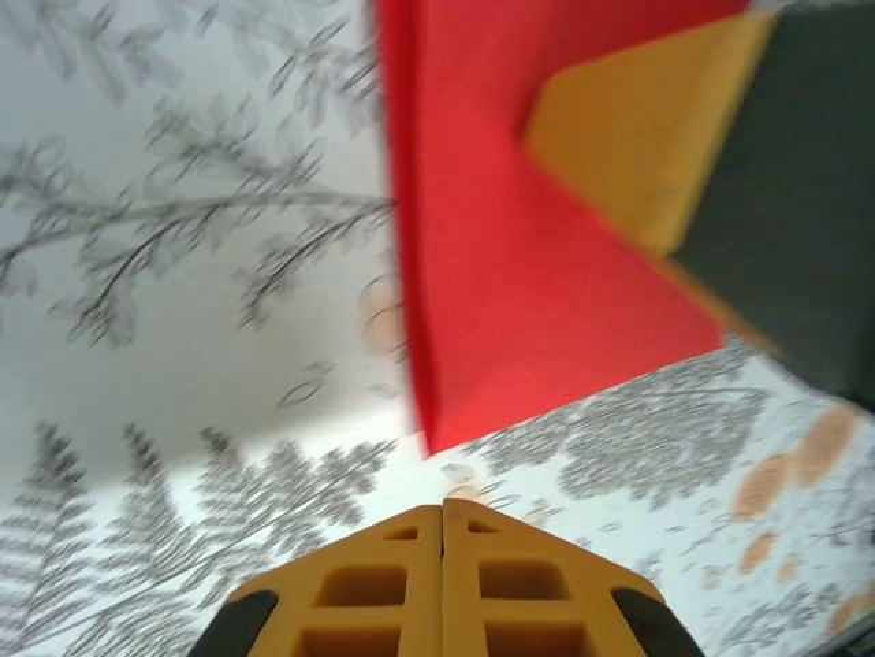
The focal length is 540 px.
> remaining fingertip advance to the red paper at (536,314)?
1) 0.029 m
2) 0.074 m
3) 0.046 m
3
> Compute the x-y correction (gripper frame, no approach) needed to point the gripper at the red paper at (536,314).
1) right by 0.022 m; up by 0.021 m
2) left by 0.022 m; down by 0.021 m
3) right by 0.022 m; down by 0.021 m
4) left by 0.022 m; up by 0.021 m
1
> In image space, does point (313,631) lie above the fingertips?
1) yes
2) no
2
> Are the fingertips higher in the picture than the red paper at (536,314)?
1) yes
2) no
2
